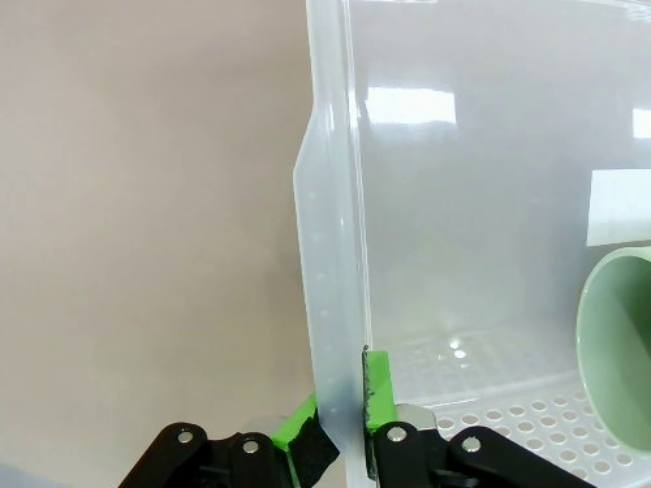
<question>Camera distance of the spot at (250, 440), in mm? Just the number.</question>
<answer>100</answer>
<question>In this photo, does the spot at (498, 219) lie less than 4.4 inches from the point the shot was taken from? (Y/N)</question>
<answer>N</answer>
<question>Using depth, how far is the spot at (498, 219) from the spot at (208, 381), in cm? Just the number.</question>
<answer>19.3</answer>
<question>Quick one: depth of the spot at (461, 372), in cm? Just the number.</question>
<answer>25.0</answer>
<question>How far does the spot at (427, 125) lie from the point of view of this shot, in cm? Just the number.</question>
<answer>21.3</answer>
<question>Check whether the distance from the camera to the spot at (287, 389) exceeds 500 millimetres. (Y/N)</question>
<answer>N</answer>
